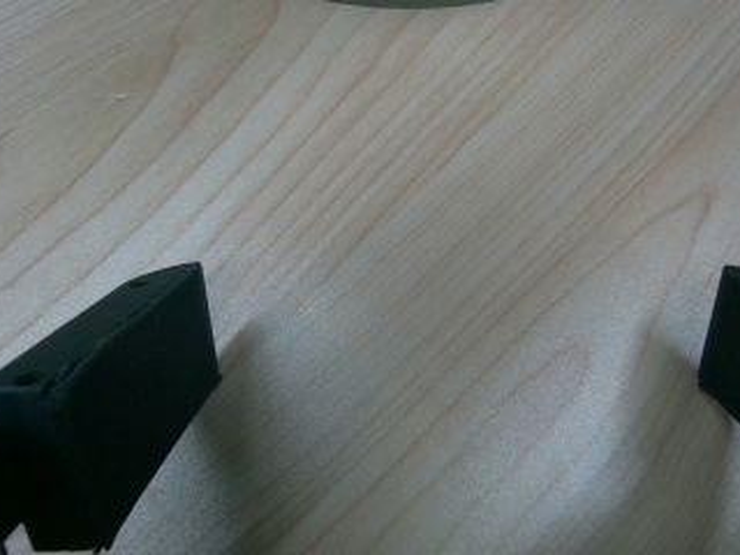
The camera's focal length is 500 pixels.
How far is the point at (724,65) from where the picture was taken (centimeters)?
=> Looks like 12.2 cm.
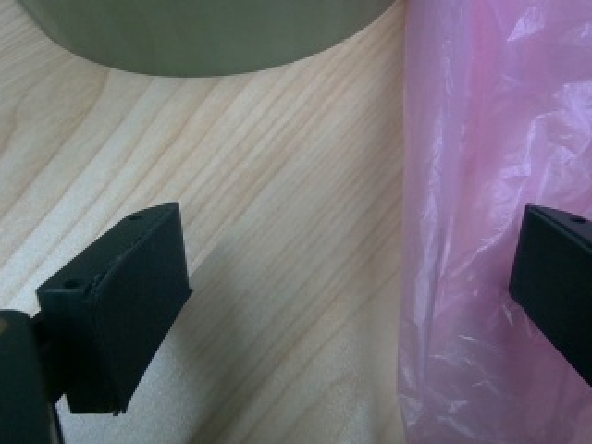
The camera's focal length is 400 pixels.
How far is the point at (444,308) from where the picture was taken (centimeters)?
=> Looks like 8.6 cm.
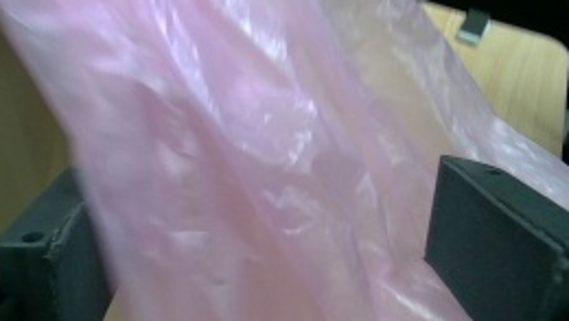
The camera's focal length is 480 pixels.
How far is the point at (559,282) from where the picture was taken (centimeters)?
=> Looks like 7.5 cm.
